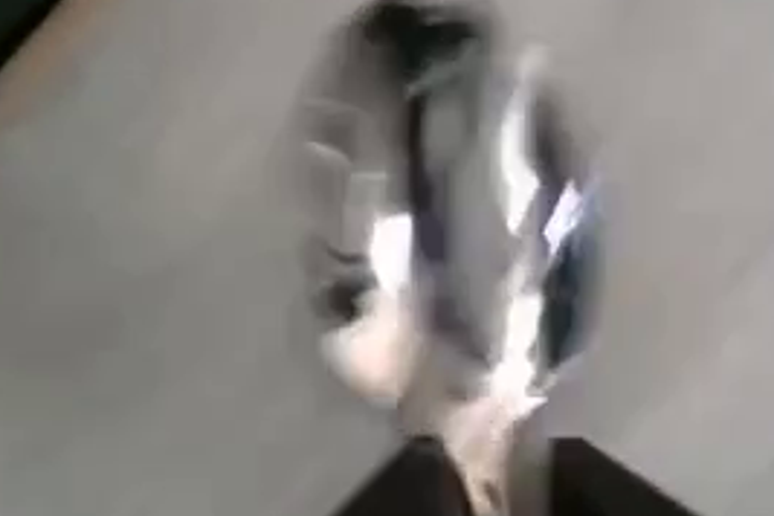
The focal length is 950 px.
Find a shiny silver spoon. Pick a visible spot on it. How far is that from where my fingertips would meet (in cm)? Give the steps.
Where the fingertips would meet: at (504, 482), depth ≈ 10.9 cm
Shiny silver spoon: at (450, 247), depth ≈ 9.5 cm
Forward = object depth − fingertip depth = 9.5 − 10.9 = -1.4 cm
Right of the fingertips ≈ -0.7 cm
Down from the fingertips ≈ -2.6 cm
Distance = √(forward² + right² + down²) = √((-1.4)² + (-0.7)² + (-2.6)²) = 3.0 cm
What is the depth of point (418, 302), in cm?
9.5
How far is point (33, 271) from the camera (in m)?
0.096
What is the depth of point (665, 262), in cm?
9.9
